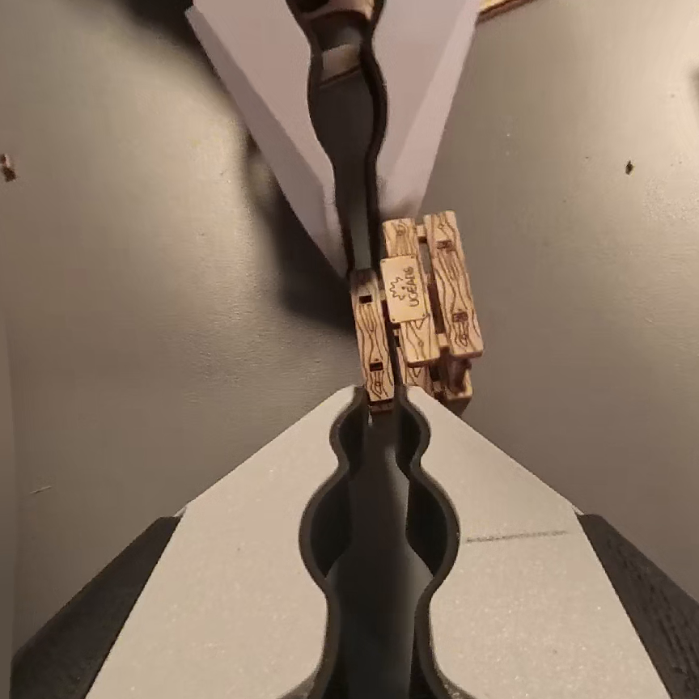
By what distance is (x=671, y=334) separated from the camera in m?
0.16

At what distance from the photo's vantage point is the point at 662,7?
0.21 meters

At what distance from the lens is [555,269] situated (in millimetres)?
171

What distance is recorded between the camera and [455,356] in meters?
0.14

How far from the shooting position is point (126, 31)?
228 millimetres

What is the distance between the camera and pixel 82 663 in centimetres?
7.1

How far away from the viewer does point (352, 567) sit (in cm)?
14.1
